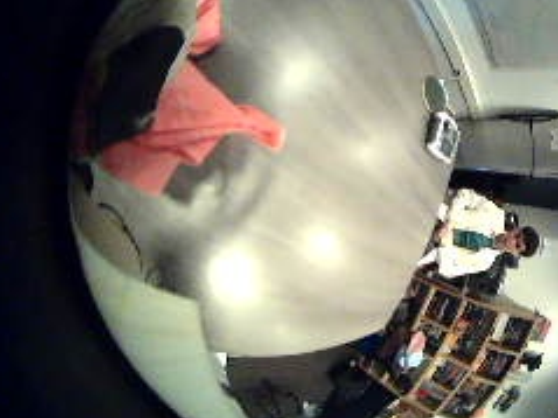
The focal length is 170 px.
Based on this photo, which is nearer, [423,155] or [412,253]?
[423,155]

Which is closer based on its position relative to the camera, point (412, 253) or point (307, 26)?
point (307, 26)

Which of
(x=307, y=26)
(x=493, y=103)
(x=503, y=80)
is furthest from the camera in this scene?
(x=493, y=103)

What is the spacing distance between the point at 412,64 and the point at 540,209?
2292 mm

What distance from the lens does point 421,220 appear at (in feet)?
1.524

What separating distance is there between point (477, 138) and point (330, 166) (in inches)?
91.48

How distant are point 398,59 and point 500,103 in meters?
1.860

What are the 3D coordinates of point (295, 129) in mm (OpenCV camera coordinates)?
(20, -137, 303)

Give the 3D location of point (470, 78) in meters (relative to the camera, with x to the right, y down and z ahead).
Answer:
(1.652, -1.270, 0.639)

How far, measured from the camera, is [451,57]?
2.119ft

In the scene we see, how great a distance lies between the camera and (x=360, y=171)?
35.5cm

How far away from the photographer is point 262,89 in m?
0.273

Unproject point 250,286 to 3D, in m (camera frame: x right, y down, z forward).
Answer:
(-0.063, 0.143, 0.356)

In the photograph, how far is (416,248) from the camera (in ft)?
1.607

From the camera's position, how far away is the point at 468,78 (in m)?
0.654

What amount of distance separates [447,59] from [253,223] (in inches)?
81.71

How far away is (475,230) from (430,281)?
1.160 metres

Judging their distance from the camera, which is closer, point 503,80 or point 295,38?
point 295,38

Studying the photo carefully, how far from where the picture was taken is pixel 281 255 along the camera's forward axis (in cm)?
35.7

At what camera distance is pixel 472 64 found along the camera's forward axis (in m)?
0.516

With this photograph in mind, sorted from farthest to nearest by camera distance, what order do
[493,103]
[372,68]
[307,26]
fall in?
1. [493,103]
2. [372,68]
3. [307,26]

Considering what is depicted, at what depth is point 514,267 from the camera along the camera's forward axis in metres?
0.560

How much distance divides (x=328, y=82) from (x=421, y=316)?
2208mm
